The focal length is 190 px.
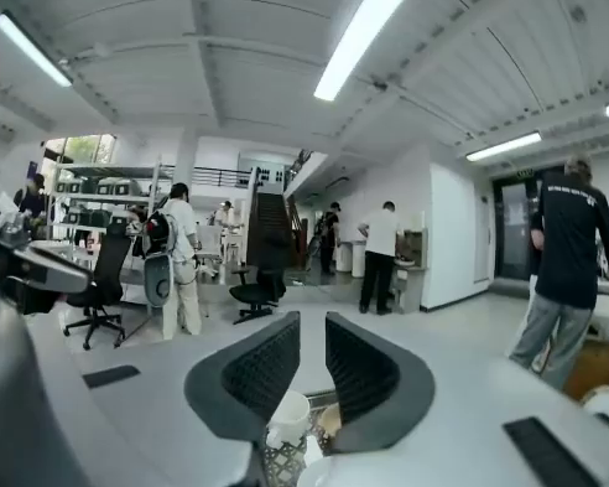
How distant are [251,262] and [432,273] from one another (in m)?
4.009

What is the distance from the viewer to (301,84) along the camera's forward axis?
5.818 feet

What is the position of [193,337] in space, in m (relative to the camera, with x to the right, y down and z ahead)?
(-1.156, 1.001, 1.735)

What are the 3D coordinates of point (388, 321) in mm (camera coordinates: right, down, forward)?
(1129, 1092, 2362)

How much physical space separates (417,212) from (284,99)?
105.58 inches

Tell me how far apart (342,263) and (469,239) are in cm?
281.7

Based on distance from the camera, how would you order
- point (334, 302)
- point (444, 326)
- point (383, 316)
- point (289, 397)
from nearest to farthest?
1. point (289, 397)
2. point (444, 326)
3. point (383, 316)
4. point (334, 302)

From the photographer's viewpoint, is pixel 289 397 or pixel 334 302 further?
pixel 334 302

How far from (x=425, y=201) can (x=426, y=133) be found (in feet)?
3.734

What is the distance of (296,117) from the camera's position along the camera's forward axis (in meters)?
2.461

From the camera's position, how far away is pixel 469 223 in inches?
110.25

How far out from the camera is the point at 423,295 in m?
2.631

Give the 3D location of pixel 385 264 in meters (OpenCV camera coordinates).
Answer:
(1.143, 0.313, 2.515)

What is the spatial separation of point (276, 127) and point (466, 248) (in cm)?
402.0

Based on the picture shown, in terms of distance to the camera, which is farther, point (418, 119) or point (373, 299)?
point (373, 299)

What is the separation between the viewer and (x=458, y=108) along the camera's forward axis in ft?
5.384

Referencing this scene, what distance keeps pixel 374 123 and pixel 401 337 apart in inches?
116.77

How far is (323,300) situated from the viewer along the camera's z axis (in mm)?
3164

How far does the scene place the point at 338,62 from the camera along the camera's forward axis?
1.046 m

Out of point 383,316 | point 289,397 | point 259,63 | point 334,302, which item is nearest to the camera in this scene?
point 289,397

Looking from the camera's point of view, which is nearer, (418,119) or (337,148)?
(418,119)

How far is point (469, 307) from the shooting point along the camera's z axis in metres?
2.494

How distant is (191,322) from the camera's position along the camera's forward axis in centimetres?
175.1
